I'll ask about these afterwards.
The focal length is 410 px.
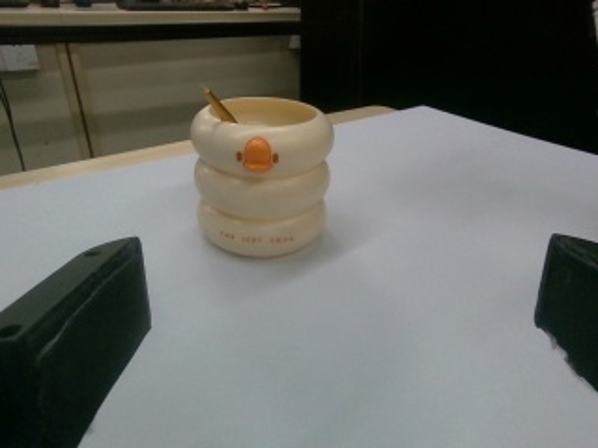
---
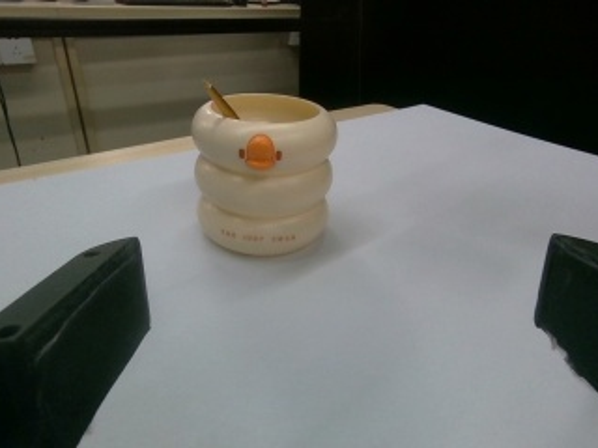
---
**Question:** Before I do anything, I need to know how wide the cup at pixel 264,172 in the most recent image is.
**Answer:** 9.8 centimeters

